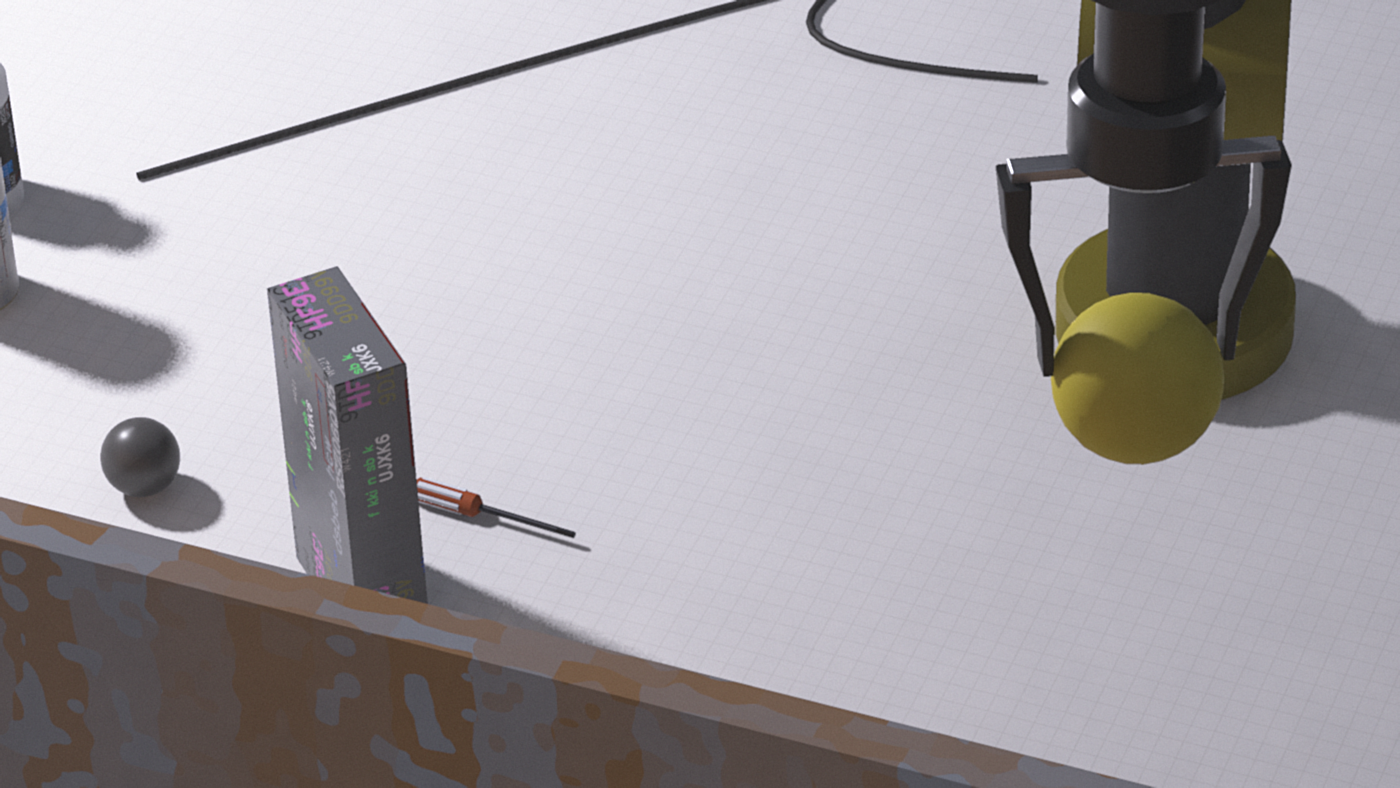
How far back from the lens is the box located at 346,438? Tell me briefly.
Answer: In camera coordinates, the box located at 346,438 has a depth of 2.49 meters.
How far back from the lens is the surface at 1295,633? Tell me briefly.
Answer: In camera coordinates, the surface at 1295,633 has a depth of 2.57 meters.
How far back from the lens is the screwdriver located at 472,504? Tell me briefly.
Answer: In camera coordinates, the screwdriver located at 472,504 has a depth of 2.65 meters.
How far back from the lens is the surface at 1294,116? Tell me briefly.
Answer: In camera coordinates, the surface at 1294,116 has a depth of 2.91 meters.
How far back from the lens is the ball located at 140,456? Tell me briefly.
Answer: In camera coordinates, the ball located at 140,456 has a depth of 2.65 meters.
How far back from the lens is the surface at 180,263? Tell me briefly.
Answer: In camera coordinates, the surface at 180,263 has a depth of 2.84 meters.
